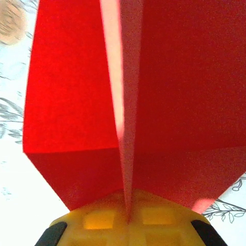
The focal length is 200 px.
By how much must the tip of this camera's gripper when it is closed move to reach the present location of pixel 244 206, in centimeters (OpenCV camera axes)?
(6.7, 1.2, 1.8)

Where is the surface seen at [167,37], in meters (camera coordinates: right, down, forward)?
(0.020, -0.038, 0.088)

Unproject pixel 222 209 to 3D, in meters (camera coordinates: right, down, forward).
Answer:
(0.059, 0.051, 0.116)

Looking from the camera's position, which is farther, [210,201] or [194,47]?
[210,201]

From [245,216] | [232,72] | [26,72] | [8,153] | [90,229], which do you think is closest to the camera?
[90,229]

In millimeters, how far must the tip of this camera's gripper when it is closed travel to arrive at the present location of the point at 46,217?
111

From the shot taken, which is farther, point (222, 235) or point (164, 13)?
point (222, 235)

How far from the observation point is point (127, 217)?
6.5 cm

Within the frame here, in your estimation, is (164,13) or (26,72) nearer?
(164,13)

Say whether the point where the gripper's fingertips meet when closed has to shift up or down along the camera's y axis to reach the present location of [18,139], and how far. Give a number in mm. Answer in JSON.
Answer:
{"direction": "up", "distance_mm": 23}

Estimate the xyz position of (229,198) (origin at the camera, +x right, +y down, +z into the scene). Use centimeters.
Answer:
(6.1, 4.3, 11.3)

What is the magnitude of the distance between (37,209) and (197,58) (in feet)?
0.56

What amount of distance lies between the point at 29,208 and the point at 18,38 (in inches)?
5.42

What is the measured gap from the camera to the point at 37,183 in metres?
0.16

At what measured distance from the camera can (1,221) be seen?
0.19 meters

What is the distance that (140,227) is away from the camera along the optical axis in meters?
0.06

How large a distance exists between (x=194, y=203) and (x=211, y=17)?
0.10 meters

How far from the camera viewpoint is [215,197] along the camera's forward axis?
11.3 centimetres

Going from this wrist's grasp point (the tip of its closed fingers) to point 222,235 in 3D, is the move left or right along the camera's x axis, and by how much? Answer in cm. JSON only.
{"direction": "right", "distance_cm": 5.9}

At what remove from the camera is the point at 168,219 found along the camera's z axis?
0.07 metres

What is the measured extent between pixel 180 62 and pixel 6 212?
7.87 inches

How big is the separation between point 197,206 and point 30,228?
0.496ft

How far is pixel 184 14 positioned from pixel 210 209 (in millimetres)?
108

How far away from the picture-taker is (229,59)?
8.7 centimetres

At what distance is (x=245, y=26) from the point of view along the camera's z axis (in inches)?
3.43

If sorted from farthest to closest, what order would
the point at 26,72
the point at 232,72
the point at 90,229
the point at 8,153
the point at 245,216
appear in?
the point at 8,153
the point at 26,72
the point at 245,216
the point at 232,72
the point at 90,229

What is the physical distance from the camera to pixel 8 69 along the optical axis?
139 millimetres
